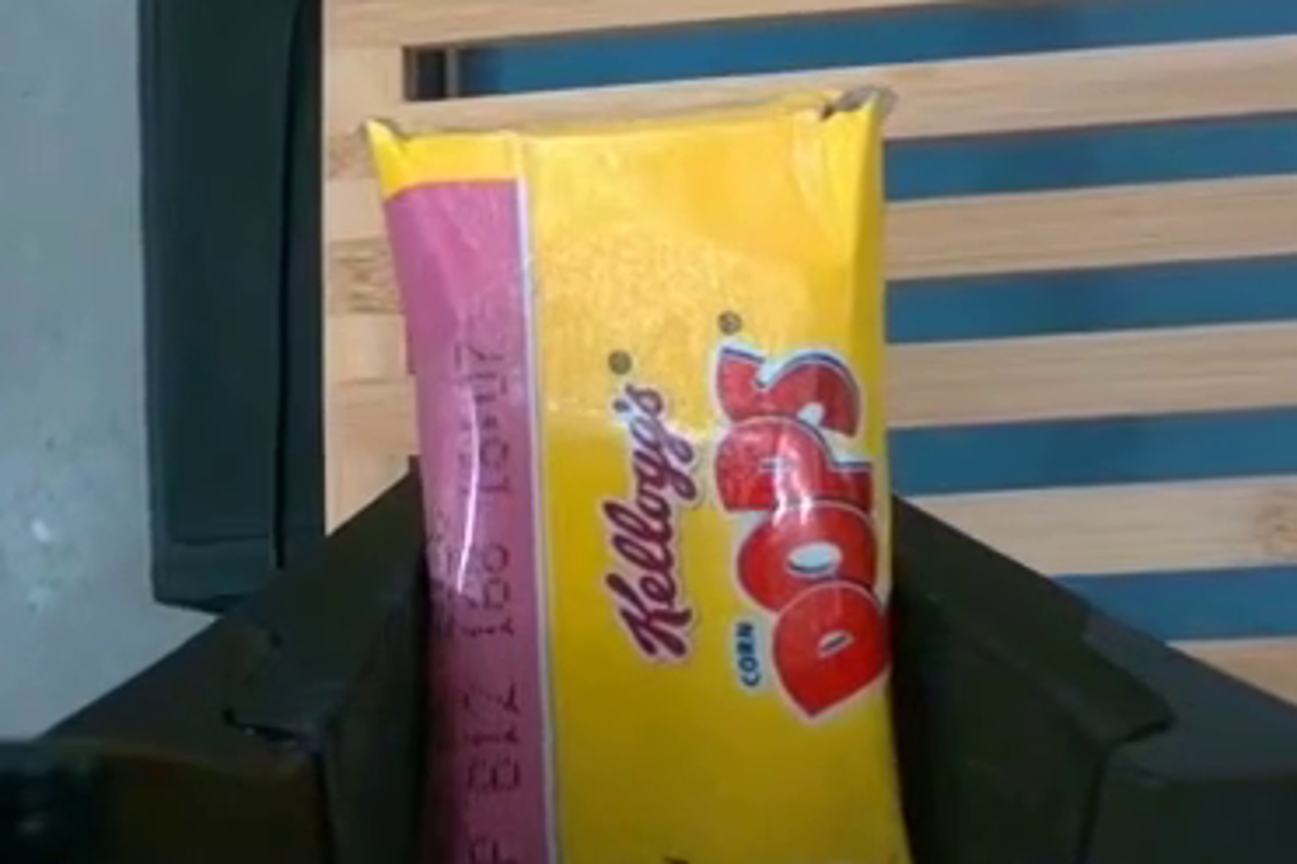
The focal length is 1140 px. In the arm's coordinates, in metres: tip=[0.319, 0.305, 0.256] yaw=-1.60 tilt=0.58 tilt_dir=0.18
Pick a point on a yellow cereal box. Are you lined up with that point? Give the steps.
Yellow cereal box: at (634, 253)
Spot straight below the gripper: (634, 509)
Offset right in the picture ≈ 0.003 m
Offset up in the picture ≈ 0.017 m
Picture right, in the arm's axes = (cos(yaw), sin(yaw)) = (cos(-1.60), sin(-1.60)) = (-0.029, -1.000)
Picture up, in the arm's axes = (-sin(yaw), cos(yaw)) = (1.000, -0.029)
Move = offset right * picture right + offset up * picture up = 0.003 * (-0.029, -1.000) + 0.017 * (1.000, -0.029) = (0.017, -0.003) m
Target = tip + move = (0.319, 0.305) + (0.017, -0.003) = (0.336, 0.302) m
Distance to move = sqrt(0.017^2 + (-0.003)^2) = 0.017 m
Lined up (within 0.02 m)? 0.017 < 0.02, so yes
